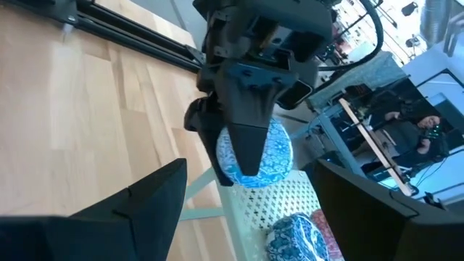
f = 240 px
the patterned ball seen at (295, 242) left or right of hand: Right.
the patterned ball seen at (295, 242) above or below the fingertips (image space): Below.
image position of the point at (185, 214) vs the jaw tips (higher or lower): Lower.
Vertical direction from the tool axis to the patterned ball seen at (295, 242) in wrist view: Down.
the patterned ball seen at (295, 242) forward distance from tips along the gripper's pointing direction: 69 millimetres.
